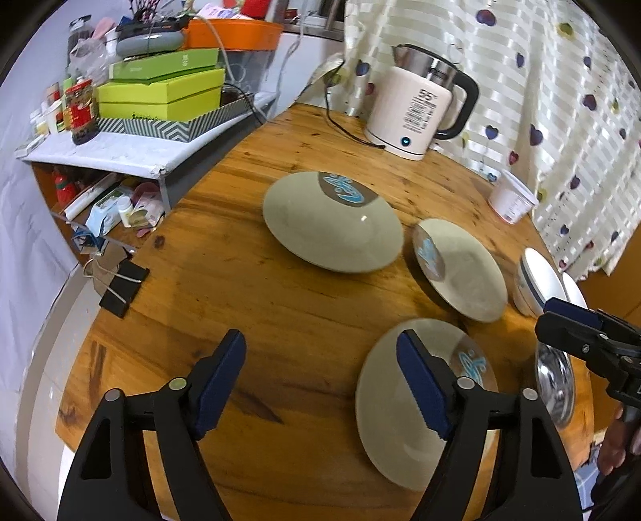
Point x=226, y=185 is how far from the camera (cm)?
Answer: Around 26.5 centimetres.
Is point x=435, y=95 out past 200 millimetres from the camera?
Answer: Yes.
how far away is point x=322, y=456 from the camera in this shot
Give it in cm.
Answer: Maybe 13.0 centimetres.
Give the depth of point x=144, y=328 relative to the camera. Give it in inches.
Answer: I'd estimate 5.9 inches.
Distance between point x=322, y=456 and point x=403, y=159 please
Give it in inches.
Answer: Roughly 19.5 inches.
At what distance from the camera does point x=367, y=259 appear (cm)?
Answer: I'd estimate 22.7 centimetres.
